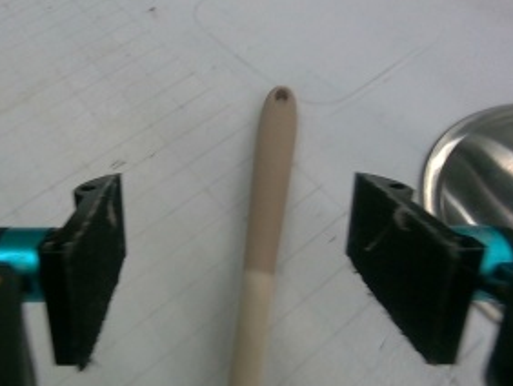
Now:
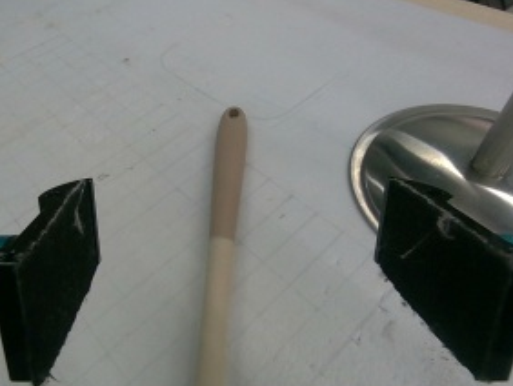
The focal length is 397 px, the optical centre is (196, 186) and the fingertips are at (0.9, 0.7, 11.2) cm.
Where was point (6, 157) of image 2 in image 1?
[7, 127]
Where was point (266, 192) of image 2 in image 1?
[315, 204]
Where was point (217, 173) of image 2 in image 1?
[257, 176]
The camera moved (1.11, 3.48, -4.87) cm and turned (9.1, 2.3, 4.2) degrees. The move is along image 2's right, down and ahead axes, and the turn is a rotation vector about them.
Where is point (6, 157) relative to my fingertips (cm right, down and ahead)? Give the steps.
Match in image 1: (7, 127)
Lens distortion: small
Without the rotation = (7, 127) rotated by (-9.1, -2.3, -4.2) degrees = (-13, 205)
Parallax in y = 205 − 157 = 48 px
Pixels from centre = 205 − 186 = 19 px
Depth = (focal length × move down − pixels from centre × move ahead) / parallax = (397 × 3.48 − 19 × (-4.87)) / 48 = (1381.56 − (-92.53)) / 48 = 1474.09 / 48 = 30.7 cm
Right of the camera = (x − centre x) × depth / focal length = (6 − 196) × 30.7 / 397 = -14.7 cm
Down from the camera = (y − centre y) × depth / focal length = (157 − 186) × 30.7 / 397 = -2.2 cm
From the fingertips = (right, down, depth) − fingertips = (-14.7, -2.2, 30.7) − (0.9, 0.7, 11.2) = (-15.6, -2.9, 19.5) cm
Would closing now pinch that exact spot? no
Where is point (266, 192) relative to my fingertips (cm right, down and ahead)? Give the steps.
Match in image 1: (315, 204)
Lens distortion: small
Without the rotation = (315, 204) rotated by (-9.1, -2.3, -4.2) degrees = (303, 259)
Parallax in y = 259 − 192 = 67 px
Pixels from centre = 259 − 186 = 73 px
Depth = (focal length × move down − pixels from centre × move ahead) / parallax = (397 × 3.48 − 73 × (-4.87)) / 67 = (1381.56 − (-355.51)) / 67 = 1737.07 / 67 = 25.9 cm
Right of the camera = (x − centre x) × depth / focal length = (266 − 196) × 25.9 / 397 = 4.6 cm
Down from the camera = (y − centre y) × depth / focal length = (192 − 186) × 25.9 / 397 = 0.4 cm
From the fingertips = (right, down, depth) − fingertips = (4.6, 0.4, 25.9) − (0.9, 0.7, 11.2) = (3.7, -0.3, 14.7) cm
Would closing now pinch that exact spot? no
